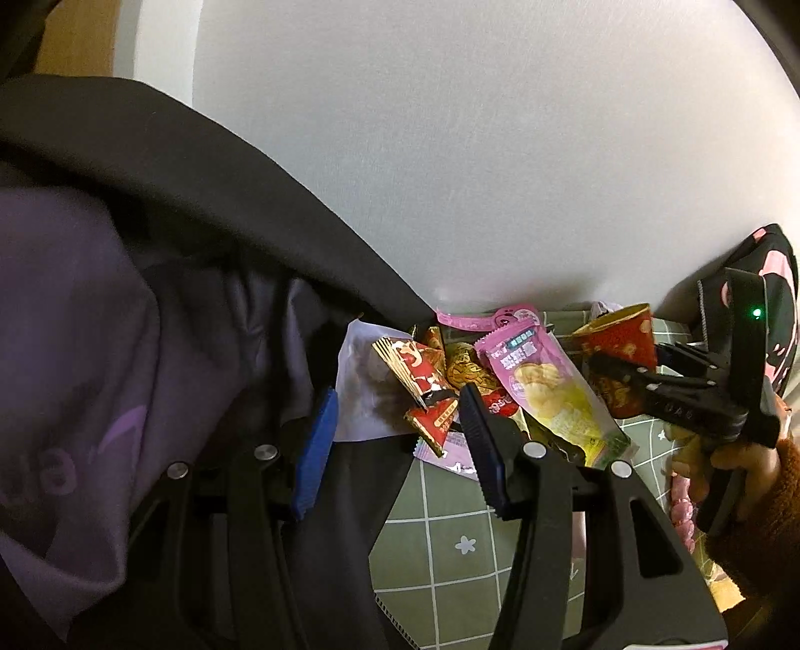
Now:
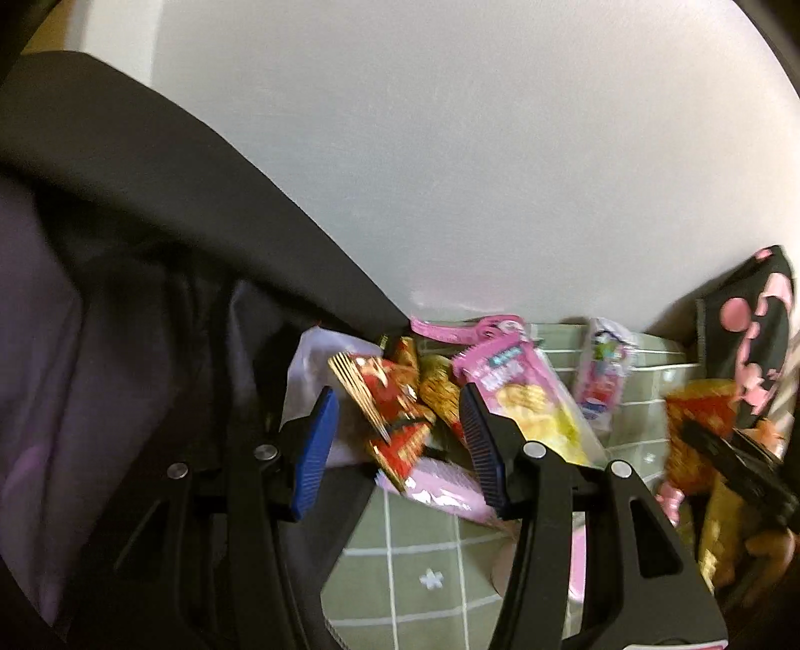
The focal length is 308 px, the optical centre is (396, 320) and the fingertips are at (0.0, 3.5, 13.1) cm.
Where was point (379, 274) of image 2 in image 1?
[409, 273]
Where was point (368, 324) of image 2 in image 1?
[400, 316]
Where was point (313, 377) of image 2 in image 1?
[356, 362]
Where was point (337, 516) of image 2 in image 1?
[381, 485]
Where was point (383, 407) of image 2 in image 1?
[420, 381]
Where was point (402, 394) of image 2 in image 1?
[435, 371]
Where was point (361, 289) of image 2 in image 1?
[393, 285]
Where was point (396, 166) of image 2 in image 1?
[419, 177]
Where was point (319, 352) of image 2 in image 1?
[360, 341]
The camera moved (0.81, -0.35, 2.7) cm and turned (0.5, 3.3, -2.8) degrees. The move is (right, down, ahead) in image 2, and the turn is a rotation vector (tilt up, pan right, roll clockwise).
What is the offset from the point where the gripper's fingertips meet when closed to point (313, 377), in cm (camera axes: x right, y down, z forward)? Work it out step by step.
In image 1: (356, 362)
Lens distortion: too large to triangulate
Depth ≈ 14.0 cm
Right of the camera ≈ -3.9 cm
Down from the camera ≈ 2.7 cm
From the fingertips = (right, down, depth) − fingertips = (-3.9, 2.7, 14.0) − (0.0, 3.5, 13.1) = (-3.9, -0.8, 0.9) cm
Between the fingers? maybe
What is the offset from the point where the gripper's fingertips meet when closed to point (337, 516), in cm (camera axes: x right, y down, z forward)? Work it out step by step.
In image 1: (381, 485)
Lens distortion: too large to triangulate
Depth ≈ 13.9 cm
Right of the camera ≈ -3.2 cm
Down from the camera ≈ 10.6 cm
From the fingertips = (right, down, depth) − fingertips = (-3.2, 10.6, 13.9) − (0.0, 3.5, 13.1) = (-3.2, 7.1, 0.8) cm
Between the fingers? no
